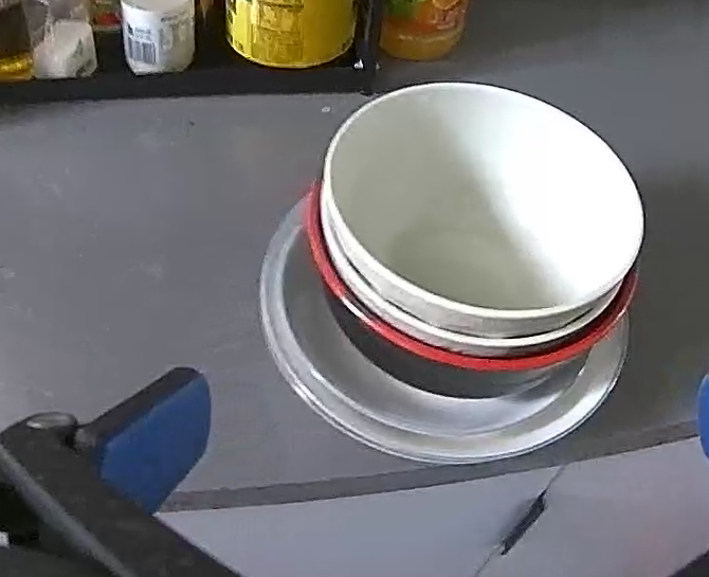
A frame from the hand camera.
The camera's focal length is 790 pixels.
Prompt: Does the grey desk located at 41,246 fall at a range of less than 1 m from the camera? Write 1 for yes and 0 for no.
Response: 1

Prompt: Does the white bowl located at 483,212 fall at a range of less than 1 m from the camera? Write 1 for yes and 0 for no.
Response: 1

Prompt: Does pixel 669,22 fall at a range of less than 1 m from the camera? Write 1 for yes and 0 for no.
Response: 1

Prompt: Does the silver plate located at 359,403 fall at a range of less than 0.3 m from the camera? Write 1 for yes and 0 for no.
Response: 0

